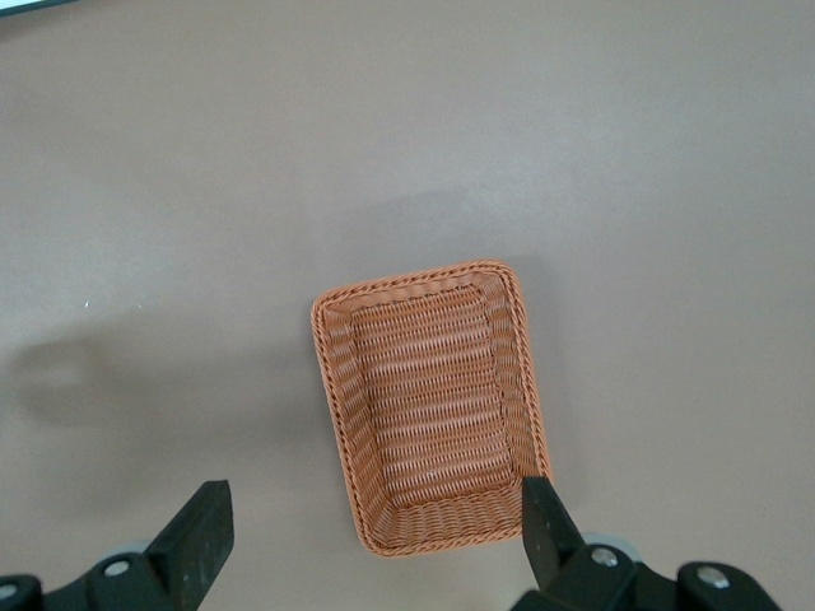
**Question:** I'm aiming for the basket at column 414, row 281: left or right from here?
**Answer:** right

